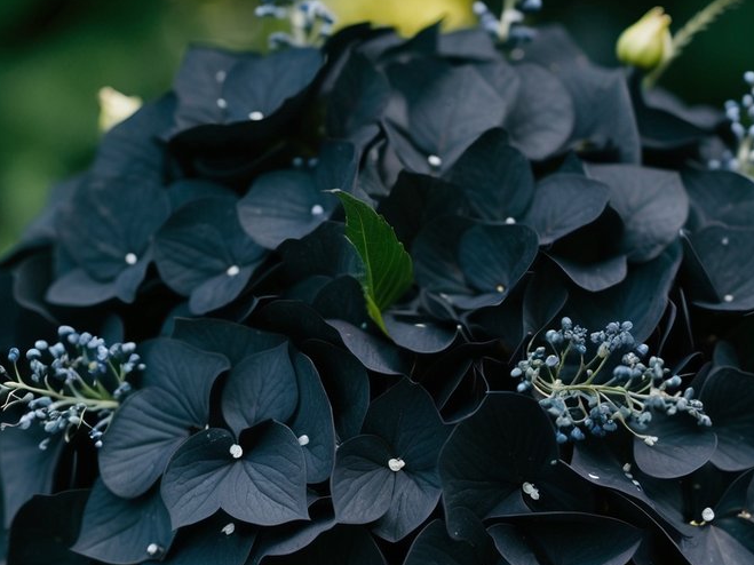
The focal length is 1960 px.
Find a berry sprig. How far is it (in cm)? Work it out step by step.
Location: (603, 383)
Edges: (518, 364), (703, 408)
Span in pixels = sqrt((703 - 518)^2 + (408 - 364)^2) = 190 px
True span ≈ 4.8 cm
Distance = focal length * true span / span in pixels = 1960 * 4.8 / 190 = 49.5 cm
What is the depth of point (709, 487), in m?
0.51
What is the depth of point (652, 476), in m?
0.50
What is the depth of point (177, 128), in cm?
56.0
